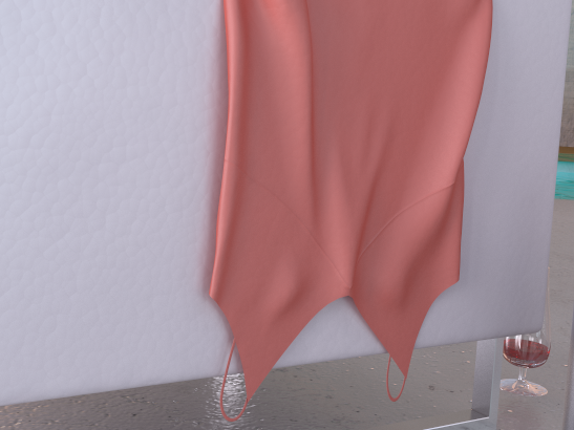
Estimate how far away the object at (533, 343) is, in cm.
172.1
